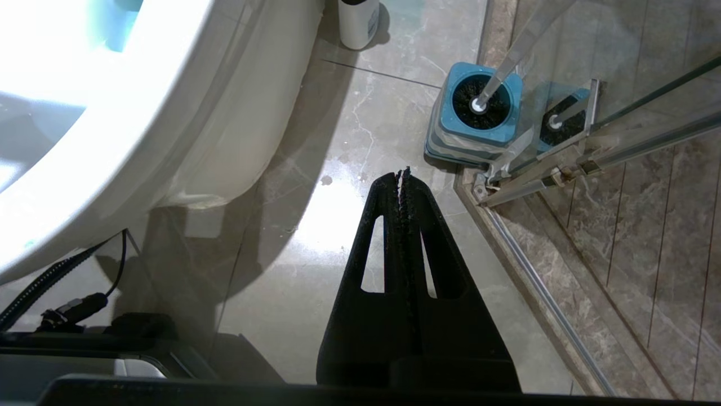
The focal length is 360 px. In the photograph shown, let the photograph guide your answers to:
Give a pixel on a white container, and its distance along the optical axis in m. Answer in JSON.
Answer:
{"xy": [359, 23], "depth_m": 0.586}

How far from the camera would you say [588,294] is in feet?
1.868

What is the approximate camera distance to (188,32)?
9.81 inches

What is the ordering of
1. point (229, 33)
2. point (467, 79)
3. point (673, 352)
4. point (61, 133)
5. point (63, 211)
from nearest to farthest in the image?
point (63, 211)
point (229, 33)
point (61, 133)
point (467, 79)
point (673, 352)

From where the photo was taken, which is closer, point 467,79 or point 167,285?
point 467,79

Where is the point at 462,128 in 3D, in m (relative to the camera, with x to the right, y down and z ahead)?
(0.140, -0.092, 0.477)

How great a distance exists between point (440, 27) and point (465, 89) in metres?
0.255

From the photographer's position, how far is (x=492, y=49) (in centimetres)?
62.0

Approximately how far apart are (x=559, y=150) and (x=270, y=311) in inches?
19.21

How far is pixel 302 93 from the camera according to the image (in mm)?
653

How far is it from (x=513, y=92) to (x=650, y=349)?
47.9 centimetres

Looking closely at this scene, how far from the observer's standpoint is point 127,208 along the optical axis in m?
0.286

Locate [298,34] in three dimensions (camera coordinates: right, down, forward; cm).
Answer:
(-9.1, -25.8, 57.5)

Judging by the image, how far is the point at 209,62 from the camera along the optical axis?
27.2 cm

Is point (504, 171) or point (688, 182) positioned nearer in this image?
point (504, 171)

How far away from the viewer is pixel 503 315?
23.65 inches

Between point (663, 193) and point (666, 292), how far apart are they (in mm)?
167

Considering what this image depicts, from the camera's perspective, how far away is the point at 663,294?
590 mm
